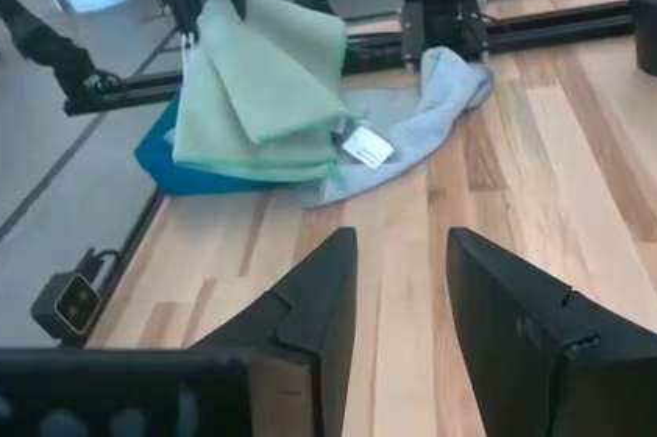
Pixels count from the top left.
the towel near (262,108) left/right from fingers - left by 102 mm
axial distance tip to the towel near (262,108) - 402 mm
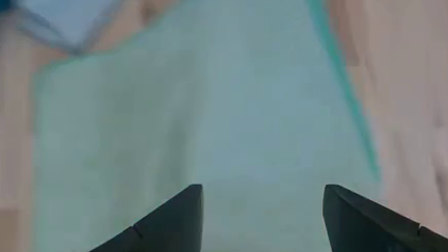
the light green towel near (215,106) left/right from fingers - left by 26 mm
axial distance tip to the light green towel near (215,106) - 211 mm
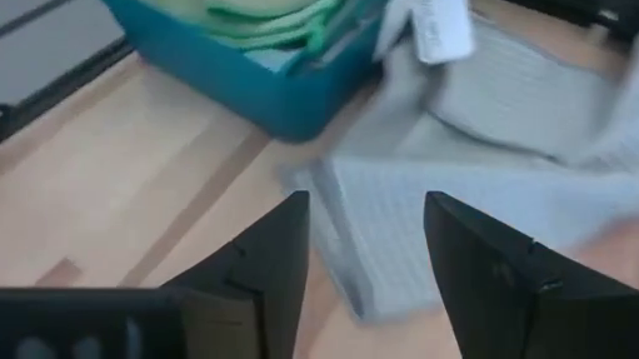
the small white tag near (440,13) left/right from fingers - right by 62 mm
axial distance tip to the teal-blue bin near (290,103) - 128 mm
